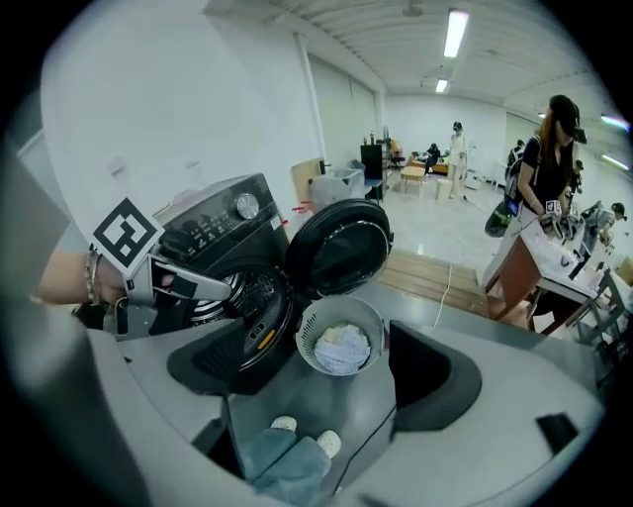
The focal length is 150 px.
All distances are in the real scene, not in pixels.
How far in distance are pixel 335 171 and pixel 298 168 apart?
2.008 feet

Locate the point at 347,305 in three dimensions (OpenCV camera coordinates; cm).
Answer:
(14.9, 26.7, 68.8)

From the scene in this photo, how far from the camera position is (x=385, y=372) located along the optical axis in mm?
575

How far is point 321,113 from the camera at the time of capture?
5.775 ft

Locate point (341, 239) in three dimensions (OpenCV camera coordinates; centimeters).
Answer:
(8.1, -3.7, 48.2)

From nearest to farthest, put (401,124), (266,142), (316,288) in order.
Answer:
(316,288) → (266,142) → (401,124)

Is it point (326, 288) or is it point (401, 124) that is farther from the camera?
point (401, 124)

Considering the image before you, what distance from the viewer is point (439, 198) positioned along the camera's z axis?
247.2cm

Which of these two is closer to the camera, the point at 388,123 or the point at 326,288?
the point at 326,288

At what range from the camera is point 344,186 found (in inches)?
57.45

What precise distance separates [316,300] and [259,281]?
27.7cm

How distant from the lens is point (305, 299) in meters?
0.72

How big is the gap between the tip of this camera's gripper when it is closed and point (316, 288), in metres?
0.45

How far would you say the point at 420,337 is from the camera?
2.15 inches

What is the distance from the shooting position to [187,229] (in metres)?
0.25

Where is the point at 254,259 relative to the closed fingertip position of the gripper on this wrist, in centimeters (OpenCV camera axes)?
(-18.2, -2.4, 32.6)

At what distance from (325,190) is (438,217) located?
1.96 m

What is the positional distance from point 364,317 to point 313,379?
1.380 feet

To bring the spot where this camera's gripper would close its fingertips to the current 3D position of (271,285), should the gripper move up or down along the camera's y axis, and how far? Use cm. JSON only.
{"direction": "down", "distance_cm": 8.7}

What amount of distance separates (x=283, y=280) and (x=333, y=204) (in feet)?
1.12

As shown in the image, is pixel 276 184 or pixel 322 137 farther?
pixel 322 137

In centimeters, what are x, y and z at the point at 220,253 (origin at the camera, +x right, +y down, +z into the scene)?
(-23.8, 0.9, 32.8)

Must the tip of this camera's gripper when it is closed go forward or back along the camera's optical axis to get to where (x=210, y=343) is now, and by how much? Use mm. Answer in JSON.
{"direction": "back", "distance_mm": 58}

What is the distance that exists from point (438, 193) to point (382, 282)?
2776 millimetres

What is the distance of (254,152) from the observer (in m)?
1.09

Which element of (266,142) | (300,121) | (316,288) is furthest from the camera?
(300,121)

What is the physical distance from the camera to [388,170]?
425.4 centimetres
